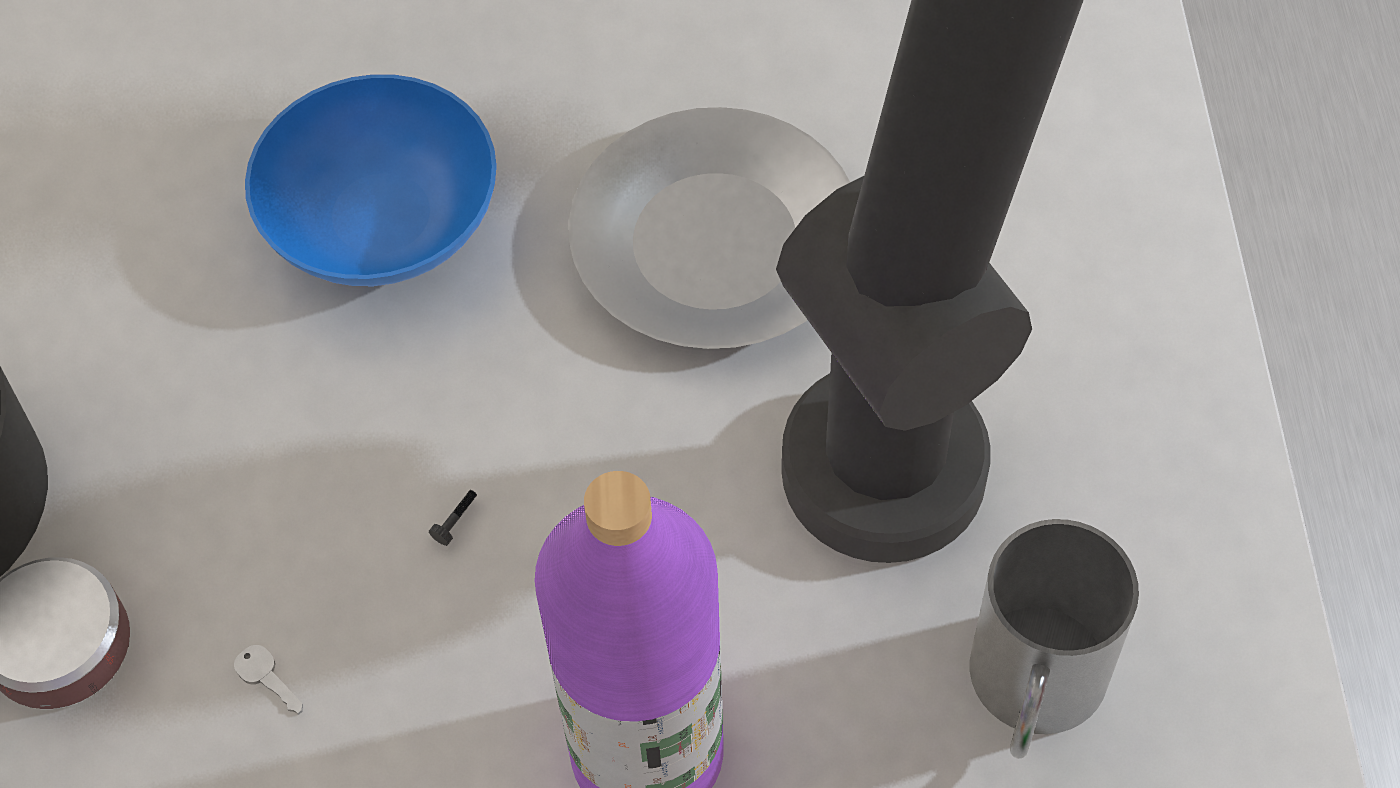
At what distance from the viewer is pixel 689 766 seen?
45.69 inches

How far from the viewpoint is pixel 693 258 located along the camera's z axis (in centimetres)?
140.1

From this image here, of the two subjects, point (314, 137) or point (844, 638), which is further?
point (314, 137)

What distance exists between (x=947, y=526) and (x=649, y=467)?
18.9 centimetres

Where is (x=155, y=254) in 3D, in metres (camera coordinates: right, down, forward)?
(-0.357, -0.092, 1.417)

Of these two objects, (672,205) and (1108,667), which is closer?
(1108,667)

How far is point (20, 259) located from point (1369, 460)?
127.9cm

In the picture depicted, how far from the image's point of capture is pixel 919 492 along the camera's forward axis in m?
1.277

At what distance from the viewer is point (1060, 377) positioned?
53.34 inches

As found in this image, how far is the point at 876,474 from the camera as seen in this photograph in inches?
49.22

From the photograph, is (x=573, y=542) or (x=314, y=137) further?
(x=314, y=137)

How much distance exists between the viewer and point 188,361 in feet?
4.511

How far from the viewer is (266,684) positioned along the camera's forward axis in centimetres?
125.9

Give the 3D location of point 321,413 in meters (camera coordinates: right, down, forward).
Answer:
(-0.237, 0.012, 1.353)

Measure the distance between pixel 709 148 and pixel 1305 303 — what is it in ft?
3.096

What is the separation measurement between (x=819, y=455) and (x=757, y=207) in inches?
8.19

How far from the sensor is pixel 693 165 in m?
1.435
